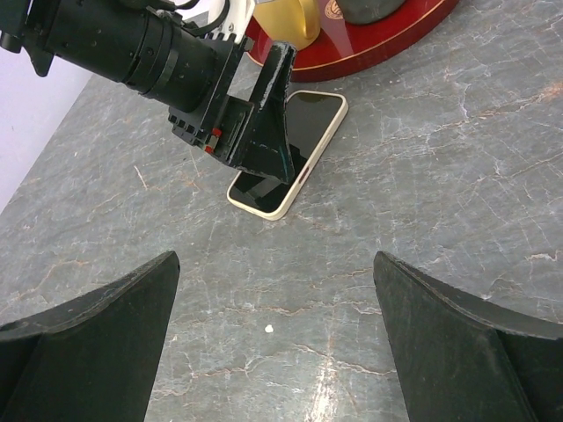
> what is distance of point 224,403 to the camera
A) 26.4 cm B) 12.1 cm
A
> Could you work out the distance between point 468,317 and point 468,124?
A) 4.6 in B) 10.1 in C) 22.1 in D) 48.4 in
B
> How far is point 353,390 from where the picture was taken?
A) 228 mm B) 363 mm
A
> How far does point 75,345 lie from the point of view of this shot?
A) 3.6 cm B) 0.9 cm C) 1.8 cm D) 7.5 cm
D
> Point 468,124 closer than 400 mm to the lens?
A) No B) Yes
B
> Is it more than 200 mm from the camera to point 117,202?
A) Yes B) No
A
